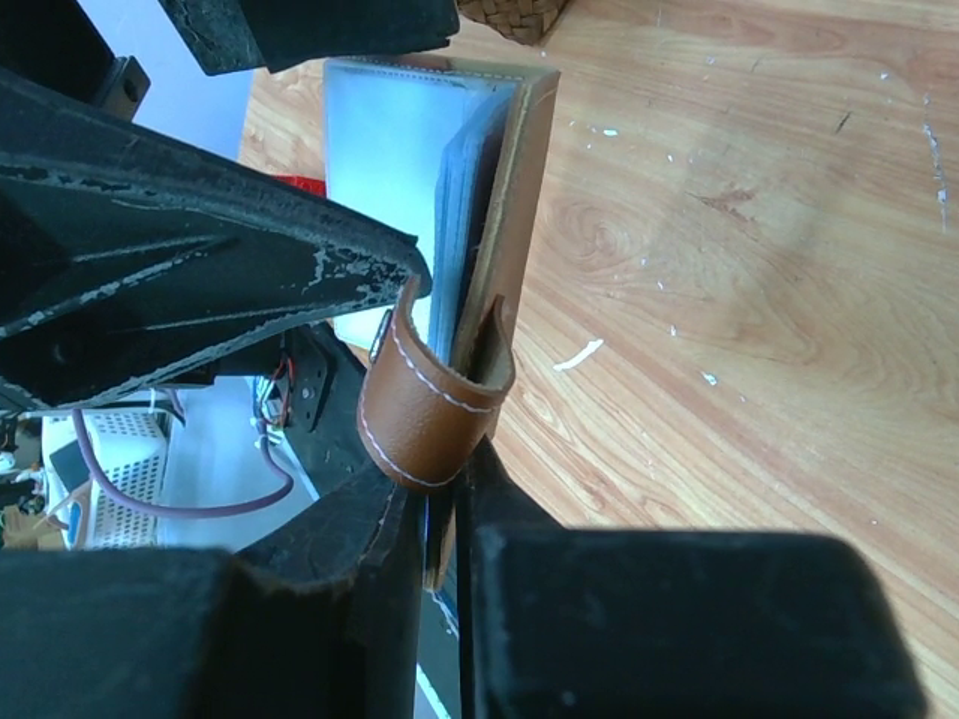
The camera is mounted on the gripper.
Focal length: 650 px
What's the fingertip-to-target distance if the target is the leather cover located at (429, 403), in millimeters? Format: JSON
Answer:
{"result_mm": 50}
